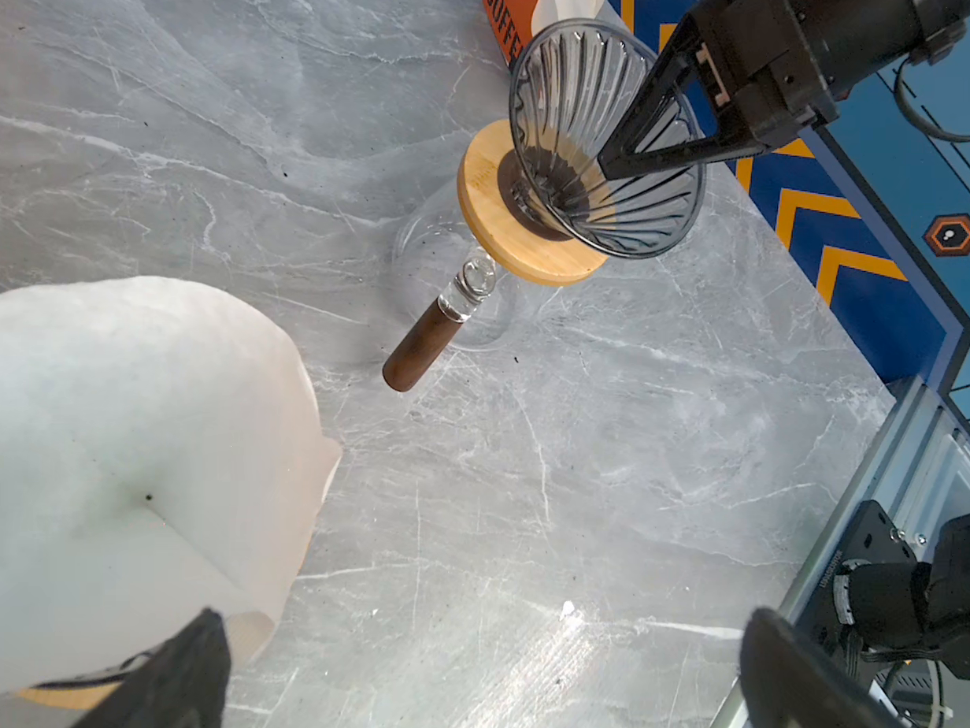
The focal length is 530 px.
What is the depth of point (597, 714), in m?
0.33
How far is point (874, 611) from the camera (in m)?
0.41
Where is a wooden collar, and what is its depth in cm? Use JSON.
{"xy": [524, 236], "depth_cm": 28.1}
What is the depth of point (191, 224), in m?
0.34
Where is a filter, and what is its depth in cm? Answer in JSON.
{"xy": [64, 481], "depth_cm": 17.7}
